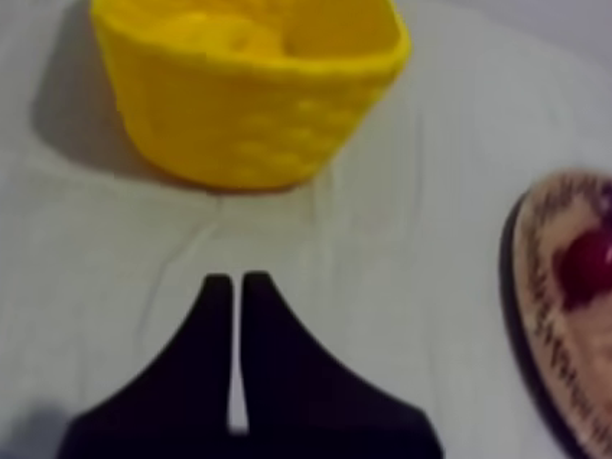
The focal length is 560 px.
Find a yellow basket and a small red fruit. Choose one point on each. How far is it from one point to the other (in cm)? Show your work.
Yellow basket: pixel (277, 29), depth ≈ 50.7 cm
Small red fruit: pixel (595, 257), depth ≈ 33.9 cm
Offset in the image plane ≈ 29.7 cm
Depth offset = 50.7 - 33.9 = 16.8 cm
Distance = √(offset in the image plane² + depth offset²) = √(29.7² + 16.8²) = 34.1 cm
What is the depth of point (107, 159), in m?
0.390
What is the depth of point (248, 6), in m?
0.499
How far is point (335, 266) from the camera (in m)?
0.356
